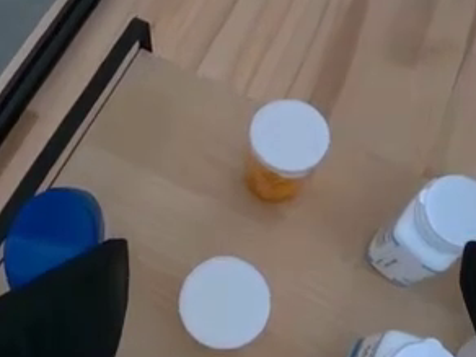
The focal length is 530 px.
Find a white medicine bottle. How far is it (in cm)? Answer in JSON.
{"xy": [447, 219], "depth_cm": 27.9}
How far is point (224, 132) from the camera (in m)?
0.37
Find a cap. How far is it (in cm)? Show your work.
Location: (224, 297)
Edges: (224, 256), (224, 348)
Size in the image = 348 − 256 = 92 px
Real size ≈ 4.4 cm
Depth = focal length × real size / size in the image = 530 × 4.4 / 92 = 25.3 cm
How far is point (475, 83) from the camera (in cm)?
58.6
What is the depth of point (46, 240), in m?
0.23
